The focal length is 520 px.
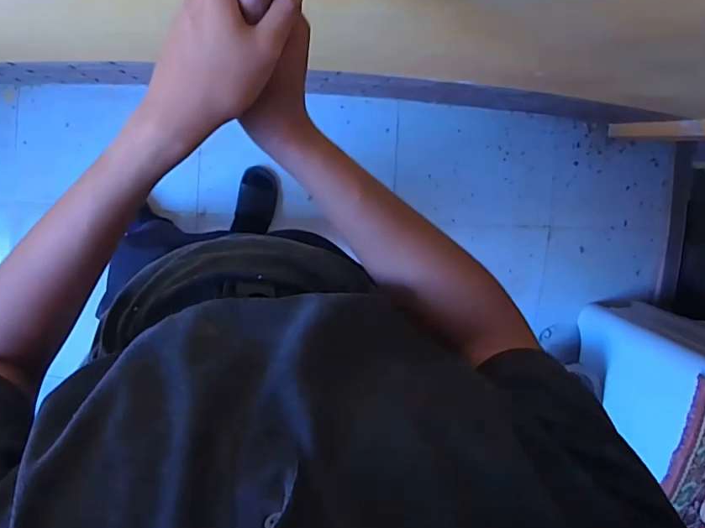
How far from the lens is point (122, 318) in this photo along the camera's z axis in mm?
438

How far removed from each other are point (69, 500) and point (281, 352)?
0.537ft

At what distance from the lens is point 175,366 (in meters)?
0.312

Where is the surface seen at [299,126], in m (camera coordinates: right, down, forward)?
(-0.039, -0.103, 0.378)

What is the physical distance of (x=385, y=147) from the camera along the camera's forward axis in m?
1.510

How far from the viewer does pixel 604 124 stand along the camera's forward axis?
163.0 cm

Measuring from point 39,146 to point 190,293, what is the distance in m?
1.242

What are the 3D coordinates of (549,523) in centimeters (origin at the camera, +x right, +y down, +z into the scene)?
(10.3, 12.9, 22.0)

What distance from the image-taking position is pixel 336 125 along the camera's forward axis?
1459 mm

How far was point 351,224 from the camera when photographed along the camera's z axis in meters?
0.401

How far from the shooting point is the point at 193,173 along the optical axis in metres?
1.421

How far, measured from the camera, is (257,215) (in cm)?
148.1

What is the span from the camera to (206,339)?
347 millimetres

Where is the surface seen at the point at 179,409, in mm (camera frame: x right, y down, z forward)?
(-94, 85, 276)
